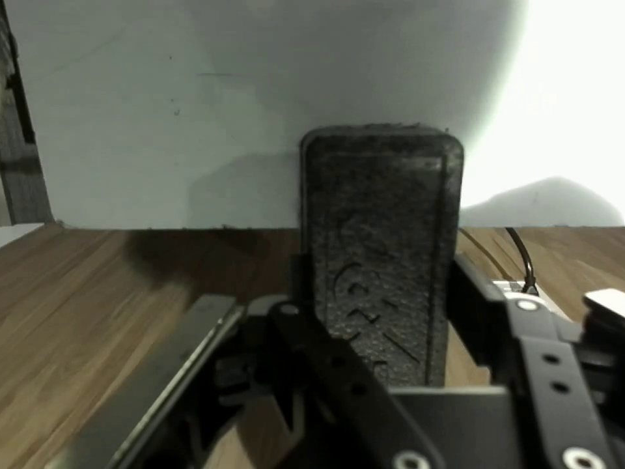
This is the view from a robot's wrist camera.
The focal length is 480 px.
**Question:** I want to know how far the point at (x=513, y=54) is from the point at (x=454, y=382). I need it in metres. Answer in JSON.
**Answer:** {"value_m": 0.433}

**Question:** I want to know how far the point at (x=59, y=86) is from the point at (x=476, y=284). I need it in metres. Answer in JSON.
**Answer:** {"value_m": 0.196}

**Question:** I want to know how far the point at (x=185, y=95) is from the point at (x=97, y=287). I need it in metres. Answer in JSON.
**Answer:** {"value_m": 0.734}

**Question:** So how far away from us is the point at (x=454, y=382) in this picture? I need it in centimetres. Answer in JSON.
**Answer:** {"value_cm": 54.5}

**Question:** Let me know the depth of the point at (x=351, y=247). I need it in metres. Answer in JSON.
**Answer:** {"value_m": 0.155}

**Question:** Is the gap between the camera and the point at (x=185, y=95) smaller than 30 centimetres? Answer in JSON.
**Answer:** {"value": true}

